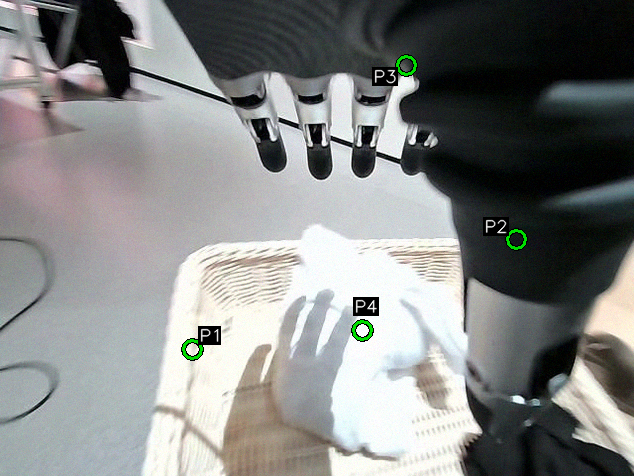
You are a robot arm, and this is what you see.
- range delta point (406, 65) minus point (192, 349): -0.17 meters
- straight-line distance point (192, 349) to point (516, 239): 0.23 meters
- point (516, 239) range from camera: 0.06 meters
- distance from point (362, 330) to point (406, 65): 0.24 meters
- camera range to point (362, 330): 0.28 meters
